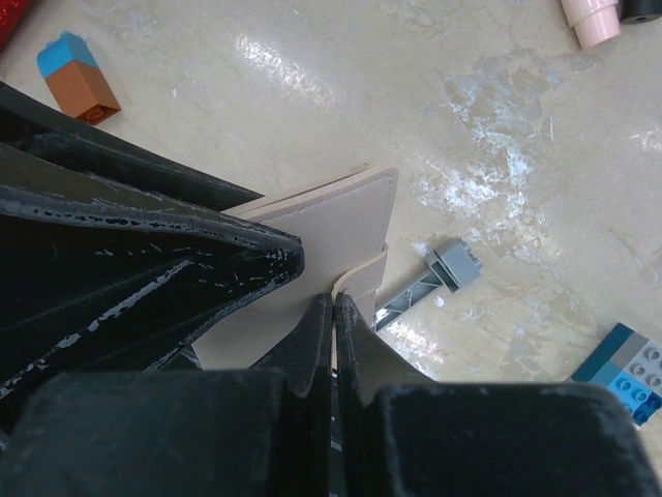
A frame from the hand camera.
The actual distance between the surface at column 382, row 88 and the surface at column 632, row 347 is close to 11.4 inches.
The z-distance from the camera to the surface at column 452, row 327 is 14.4 inches.
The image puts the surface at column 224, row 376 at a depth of 1.3 inches.
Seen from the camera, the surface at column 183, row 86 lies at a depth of 13.7 inches.
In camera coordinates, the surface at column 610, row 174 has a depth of 12.9 inches.
